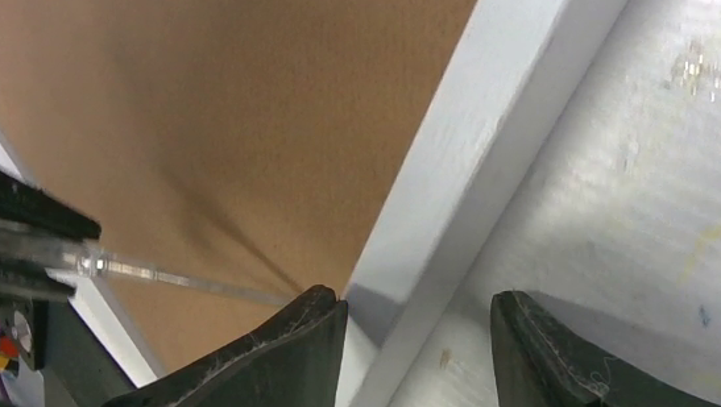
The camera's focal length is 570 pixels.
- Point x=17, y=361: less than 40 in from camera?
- yep
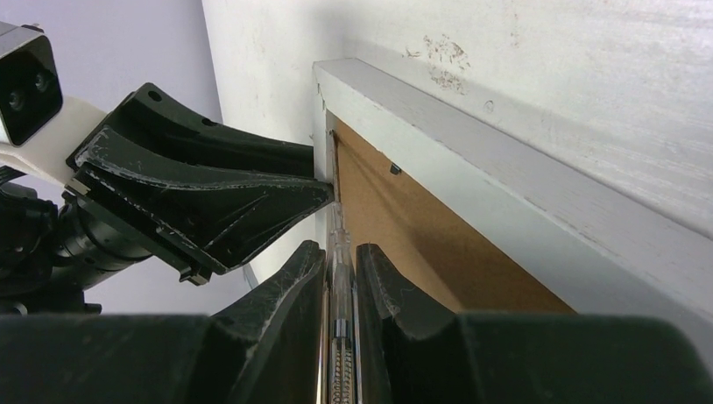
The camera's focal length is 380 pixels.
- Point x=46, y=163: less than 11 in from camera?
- yep
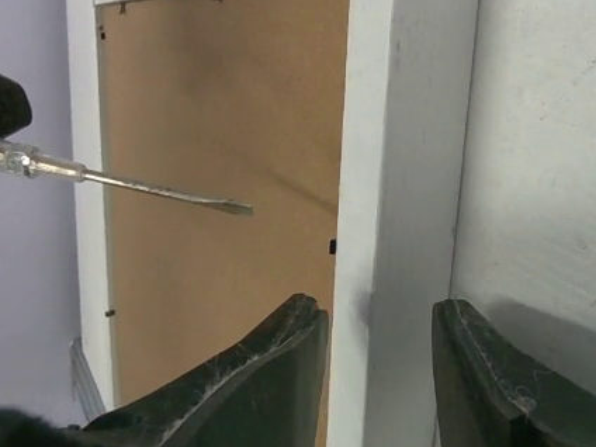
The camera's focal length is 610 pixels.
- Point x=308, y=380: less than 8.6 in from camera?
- yep
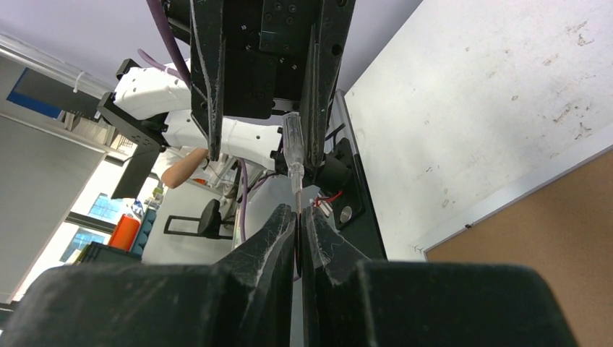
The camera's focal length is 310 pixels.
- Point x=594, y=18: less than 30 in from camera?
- yep
